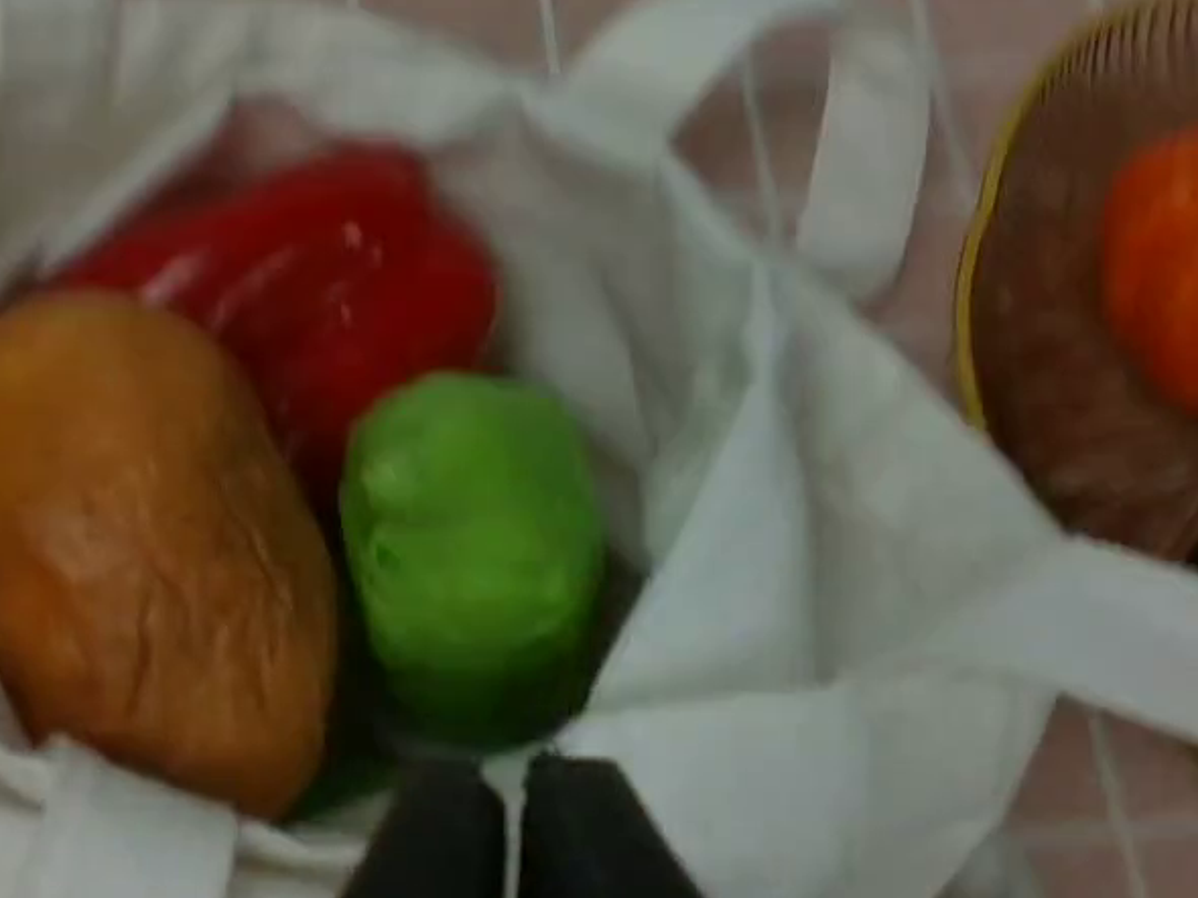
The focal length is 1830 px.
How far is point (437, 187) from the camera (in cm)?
32.1
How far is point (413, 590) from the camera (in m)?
0.262
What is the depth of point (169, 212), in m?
0.309
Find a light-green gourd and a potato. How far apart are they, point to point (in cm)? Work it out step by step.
Light-green gourd: pixel (476, 533), depth ≈ 26.0 cm
Potato: pixel (114, 529), depth ≈ 24.4 cm
Gap in the image plane ≈ 4.8 cm
Depth gap = 26.0 - 24.4 = 1.6 cm
Total distance = √(gap in the image plane² + depth gap²) = √(4.8² + 1.6²) = 5.1 cm
